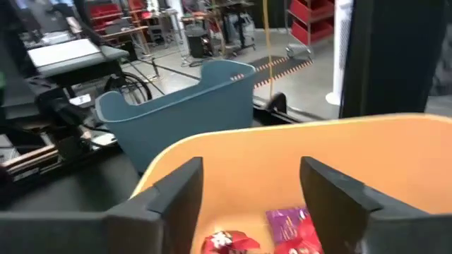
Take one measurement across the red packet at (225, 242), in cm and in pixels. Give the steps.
Actual size ≈ 5.1 cm
Edges: (203, 242), (257, 242)
Size in the image = 257 - 203 = 54 px
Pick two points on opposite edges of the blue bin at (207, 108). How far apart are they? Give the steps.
Actual size ≈ 24.0 cm
Edges: (115, 135), (252, 93)
Size in the image = sqrt((252 - 115)^2 + (135 - 93)^2) = 143 px
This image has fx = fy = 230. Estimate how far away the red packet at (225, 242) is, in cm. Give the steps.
Depth = focal length * actual size / size in the image = 230 * 5.1 / 54 = 21.7 cm
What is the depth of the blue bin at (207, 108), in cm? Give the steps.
Depth = focal length * actual size / size in the image = 230 * 24.0 / 143 = 38.6 cm
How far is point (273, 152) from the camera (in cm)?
24.7
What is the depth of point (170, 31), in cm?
424.3
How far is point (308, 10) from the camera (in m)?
3.307
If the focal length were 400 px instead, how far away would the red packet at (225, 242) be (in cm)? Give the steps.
Depth = focal length * actual size / size in the image = 400 * 5.1 / 54 = 37.8 cm
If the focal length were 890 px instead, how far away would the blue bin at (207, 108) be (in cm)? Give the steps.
Depth = focal length * actual size / size in the image = 890 * 24.0 / 143 = 149.4 cm
